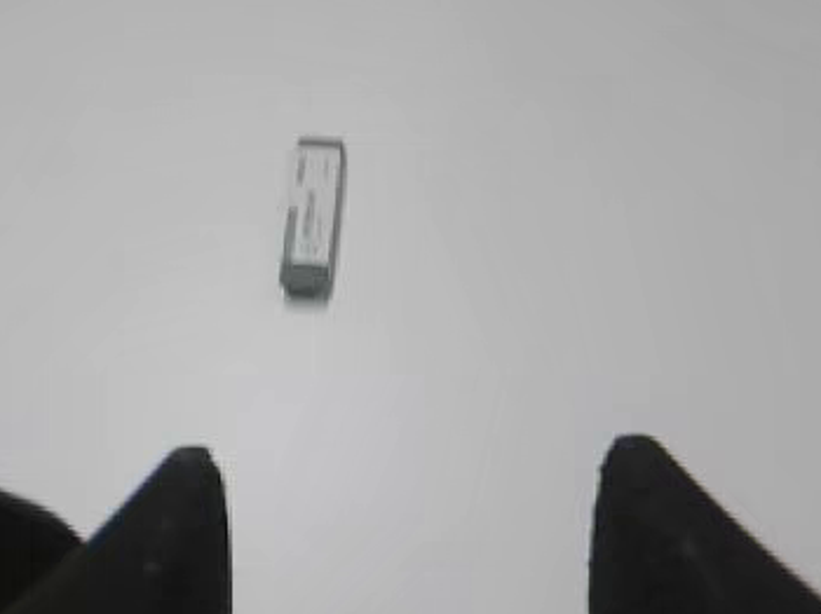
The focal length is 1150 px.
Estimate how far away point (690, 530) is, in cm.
9.7
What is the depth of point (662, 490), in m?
0.105
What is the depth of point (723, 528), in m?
0.098
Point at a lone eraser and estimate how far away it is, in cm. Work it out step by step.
Pixel: (315, 214)
Opposite edges: (304, 298), (323, 139)
Span in the image = √((323 - 304)² + (298 - 139)²) = 160 px
Physical span ≈ 5.4 cm
Depth = focal length × physical span / span in the image = 1150 × 5.4 / 160 = 38.8 cm
